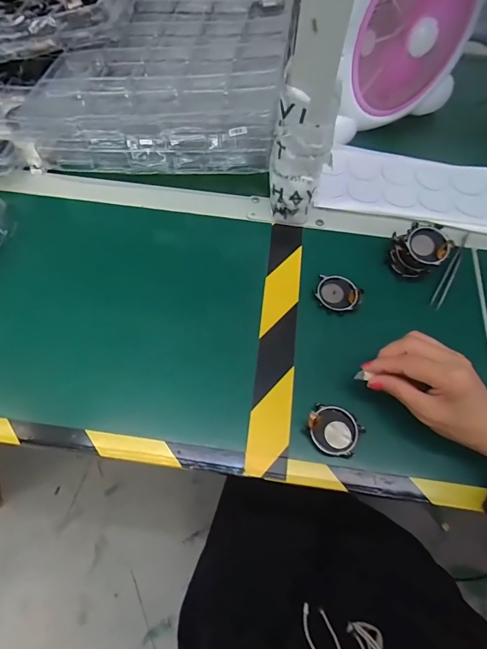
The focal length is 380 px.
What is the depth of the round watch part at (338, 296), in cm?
43.0
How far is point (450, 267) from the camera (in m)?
0.44
